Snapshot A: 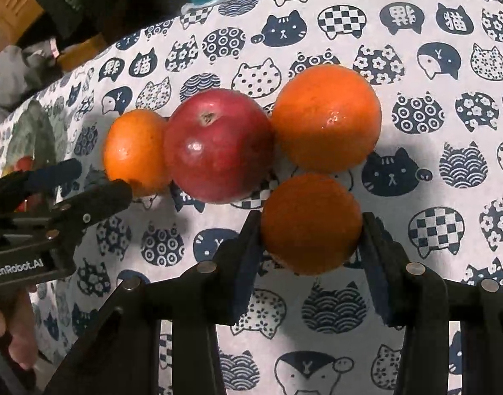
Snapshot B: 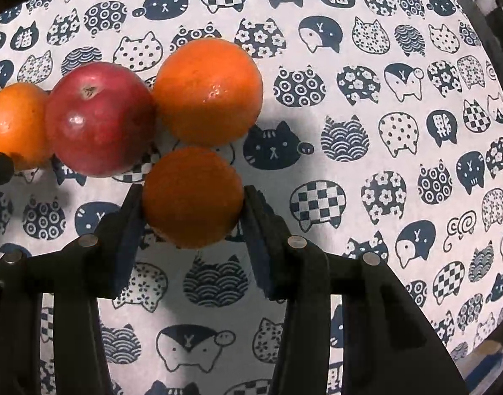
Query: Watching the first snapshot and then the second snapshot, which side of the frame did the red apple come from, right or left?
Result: right
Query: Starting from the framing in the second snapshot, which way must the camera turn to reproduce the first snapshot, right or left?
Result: left
